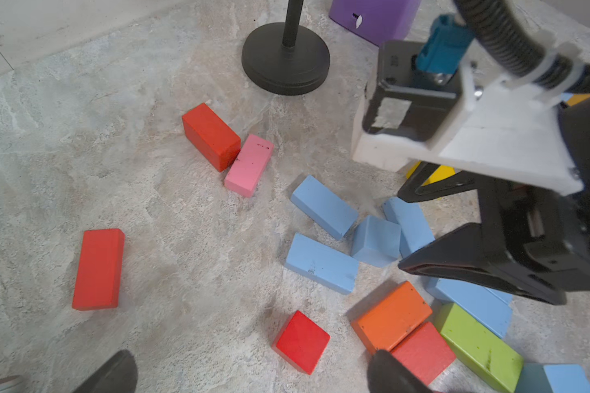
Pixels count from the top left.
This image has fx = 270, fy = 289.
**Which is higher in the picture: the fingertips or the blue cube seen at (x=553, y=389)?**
the fingertips

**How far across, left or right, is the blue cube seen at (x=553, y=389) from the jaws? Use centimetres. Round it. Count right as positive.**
21

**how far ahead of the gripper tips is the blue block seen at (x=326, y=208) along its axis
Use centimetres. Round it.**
16

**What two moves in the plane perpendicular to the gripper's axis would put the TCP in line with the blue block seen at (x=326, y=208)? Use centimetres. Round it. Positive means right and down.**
[6, 3]

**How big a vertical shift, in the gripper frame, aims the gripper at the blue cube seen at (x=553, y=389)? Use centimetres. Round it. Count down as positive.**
10

